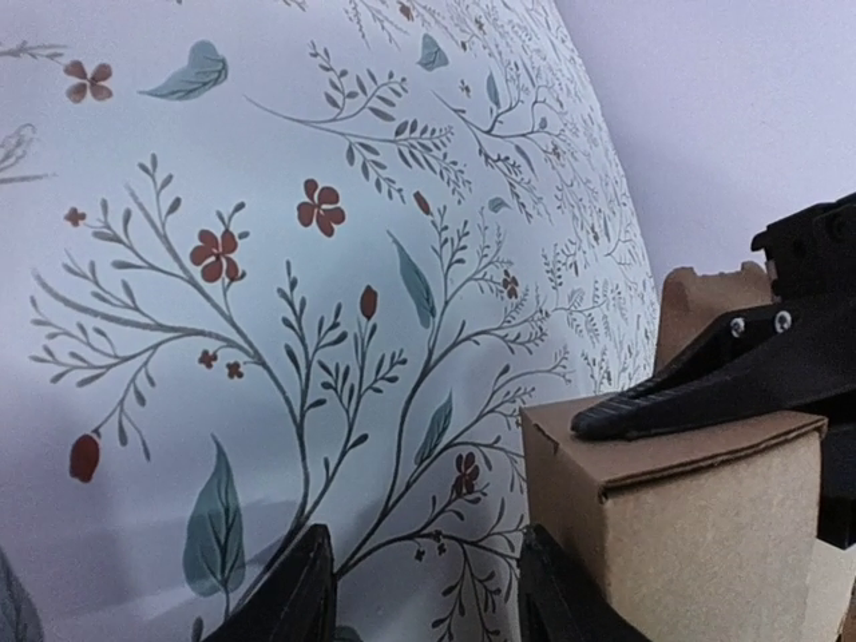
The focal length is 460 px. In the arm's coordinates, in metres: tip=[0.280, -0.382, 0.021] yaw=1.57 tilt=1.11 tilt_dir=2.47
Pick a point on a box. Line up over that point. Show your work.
Box: at (690, 527)
Spot straight below the gripper: (425, 549)
Gap right in the picture ≈ 0.002 m
Gap up in the picture ≈ 0.006 m
Picture right, in the arm's axes = (cos(yaw), sin(yaw)) = (cos(1.57), sin(1.57)) = (0.001, 1.000)
Picture up, in the arm's axes = (-sin(yaw), cos(yaw)) = (-1.000, 0.001)
Move = gap right * picture right + gap up * picture up = 0.002 * (0.001, 1.000) + 0.006 * (-1.000, 0.001) = (-0.006, 0.002) m
Target = tip + move = (0.280, -0.382) + (-0.006, 0.002) = (0.274, -0.380) m
Length of the move = sqrt((-0.006)^2 + 0.002^2) = 0.006 m
Lined up to begin with (within 0.02 m)? 0.006 < 0.02, so yes
